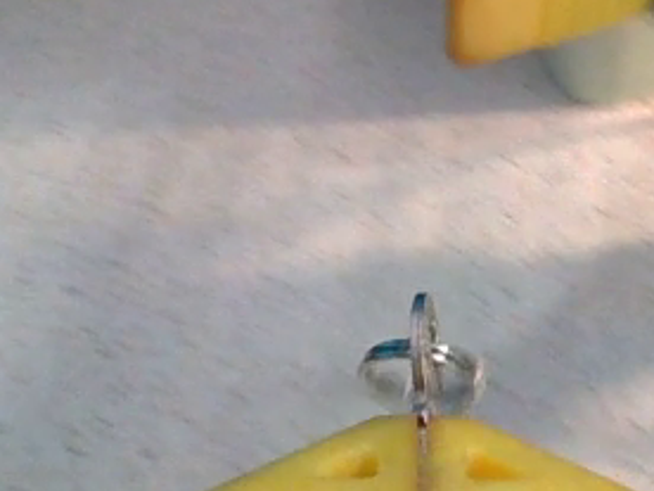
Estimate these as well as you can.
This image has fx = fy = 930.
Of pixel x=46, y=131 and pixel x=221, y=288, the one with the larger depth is pixel x=46, y=131.
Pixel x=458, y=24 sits 12 centimetres from the camera.
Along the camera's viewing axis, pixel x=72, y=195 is 50 centimetres out.
